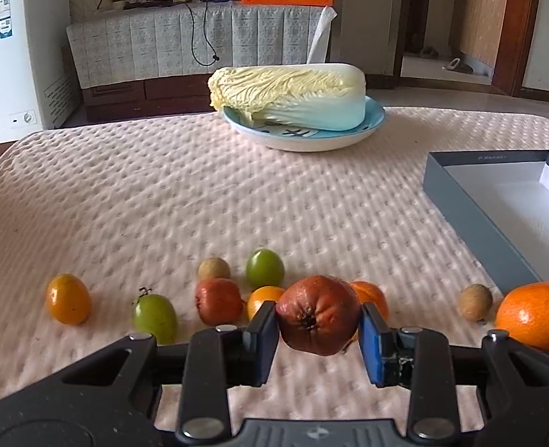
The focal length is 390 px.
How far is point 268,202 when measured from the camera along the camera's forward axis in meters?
0.366

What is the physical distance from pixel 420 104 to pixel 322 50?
0.759 m

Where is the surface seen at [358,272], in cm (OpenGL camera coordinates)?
(6.3, -3.6, -28.8)

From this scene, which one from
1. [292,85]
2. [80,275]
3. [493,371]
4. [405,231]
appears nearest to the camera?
[493,371]

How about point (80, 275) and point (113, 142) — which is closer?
point (80, 275)

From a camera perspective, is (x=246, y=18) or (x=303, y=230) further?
(x=246, y=18)

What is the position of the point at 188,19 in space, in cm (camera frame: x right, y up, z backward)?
(-39.9, 88.5, -152.9)

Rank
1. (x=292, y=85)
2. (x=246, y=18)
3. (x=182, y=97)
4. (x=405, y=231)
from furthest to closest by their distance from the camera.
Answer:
1. (x=182, y=97)
2. (x=246, y=18)
3. (x=292, y=85)
4. (x=405, y=231)

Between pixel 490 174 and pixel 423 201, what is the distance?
94mm

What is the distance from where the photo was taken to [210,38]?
5.221 feet

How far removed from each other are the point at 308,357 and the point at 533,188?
338 mm

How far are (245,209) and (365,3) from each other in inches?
79.50

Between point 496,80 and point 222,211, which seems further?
point 496,80

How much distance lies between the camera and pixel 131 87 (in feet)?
5.561

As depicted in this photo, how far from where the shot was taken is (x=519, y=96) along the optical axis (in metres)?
2.337

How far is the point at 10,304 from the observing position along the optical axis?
0.254 m

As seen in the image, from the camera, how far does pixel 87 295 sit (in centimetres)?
24.9

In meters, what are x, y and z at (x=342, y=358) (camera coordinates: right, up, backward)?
(0.040, -0.082, -0.227)

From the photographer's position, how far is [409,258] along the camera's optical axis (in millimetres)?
299

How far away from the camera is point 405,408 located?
0.196 metres

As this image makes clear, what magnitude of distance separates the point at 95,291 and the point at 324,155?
0.287 m

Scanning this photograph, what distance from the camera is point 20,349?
0.223 metres

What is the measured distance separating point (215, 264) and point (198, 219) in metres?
0.087
